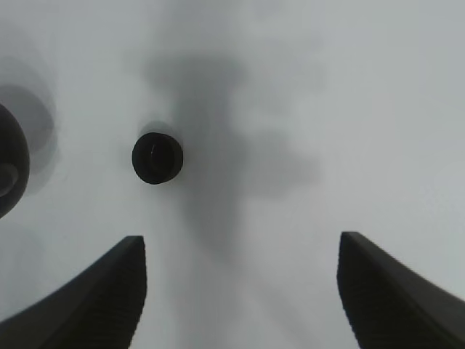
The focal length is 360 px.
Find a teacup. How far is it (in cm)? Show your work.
Location: (158, 157)
Endpoints: (131, 158), (183, 158)
Size in pixels = 183 - 131 = 52 px
Real size ≈ 4.6 cm
Depth = focal length · real size / size in pixels = 360 · 4.6 / 52 = 31.8 cm
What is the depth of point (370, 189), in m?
0.296
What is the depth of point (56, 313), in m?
0.075
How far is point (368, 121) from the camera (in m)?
0.293
